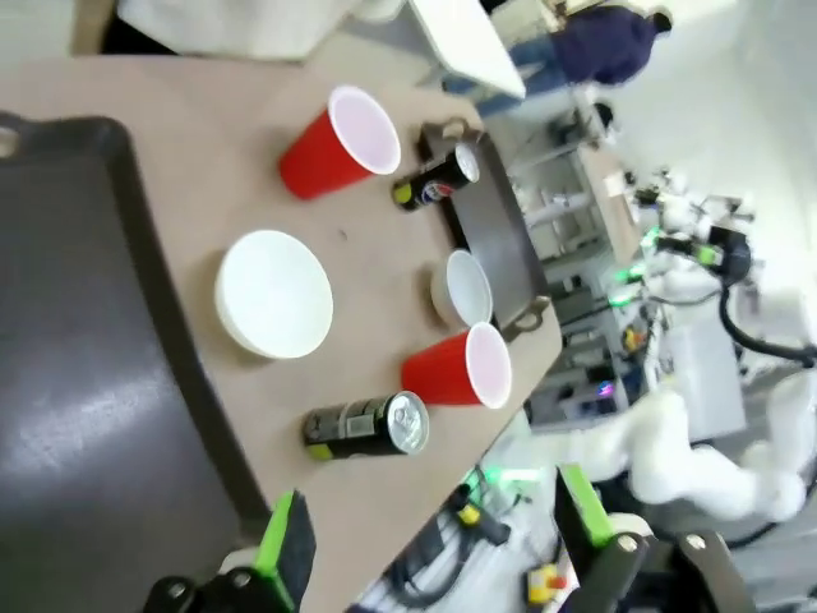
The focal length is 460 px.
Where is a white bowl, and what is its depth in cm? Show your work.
Pixel: (273, 290)
Edge pixels: (274, 231), (274, 358)
Size in pixels = 358 - 231 = 127 px
True size ≈ 11.6 cm
Distance from the camera = focal length * true size / size in pixels = 460 * 11.6 / 127 = 42.0 cm
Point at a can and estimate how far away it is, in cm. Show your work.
Pixel: (387, 424)
Edge pixels: (363, 400), (367, 455)
Size in pixels = sqrt((367 - 363)^2 + (455 - 400)^2) = 55 px
True size ≈ 4.9 cm
Distance from the camera = focal length * true size / size in pixels = 460 * 4.9 / 55 = 41.0 cm
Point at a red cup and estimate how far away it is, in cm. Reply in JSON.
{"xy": [315, 162], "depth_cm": 45.5}
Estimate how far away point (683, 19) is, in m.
2.759
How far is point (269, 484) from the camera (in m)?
0.405
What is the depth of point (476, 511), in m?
0.869
